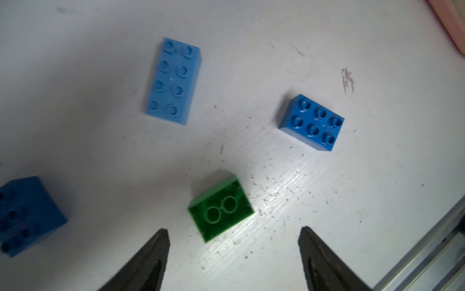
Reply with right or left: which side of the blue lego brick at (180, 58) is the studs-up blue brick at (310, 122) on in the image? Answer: right
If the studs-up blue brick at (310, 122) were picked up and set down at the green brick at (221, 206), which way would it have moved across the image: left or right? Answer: left
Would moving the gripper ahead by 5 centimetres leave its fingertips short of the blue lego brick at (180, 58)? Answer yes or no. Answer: yes
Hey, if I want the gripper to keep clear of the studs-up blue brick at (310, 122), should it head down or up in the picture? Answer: down
